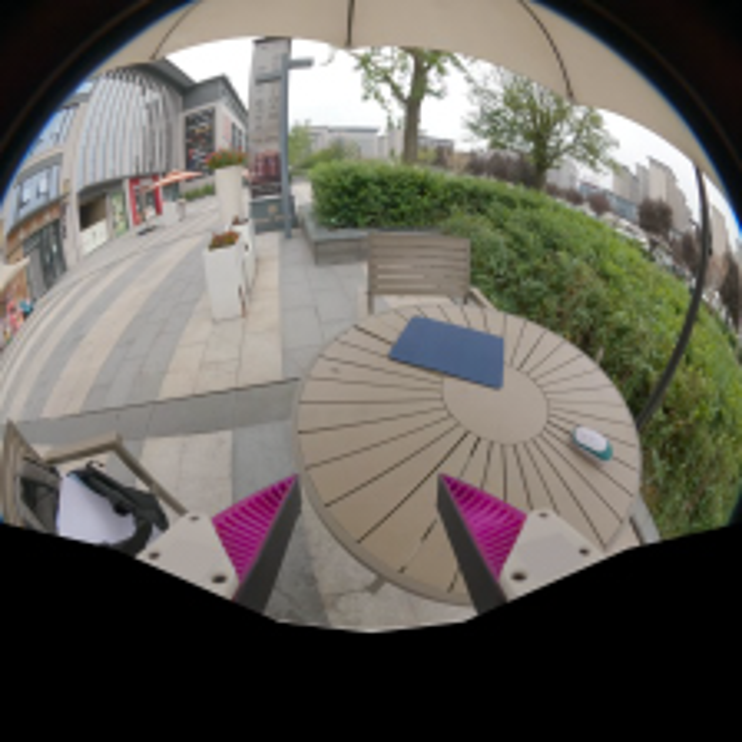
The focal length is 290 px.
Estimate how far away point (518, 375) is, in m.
0.604
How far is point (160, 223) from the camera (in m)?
5.813
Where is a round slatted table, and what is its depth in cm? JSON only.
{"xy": [399, 448], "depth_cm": 45.4}
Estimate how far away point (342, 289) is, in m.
2.649
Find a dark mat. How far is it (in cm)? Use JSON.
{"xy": [448, 349], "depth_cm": 66.6}
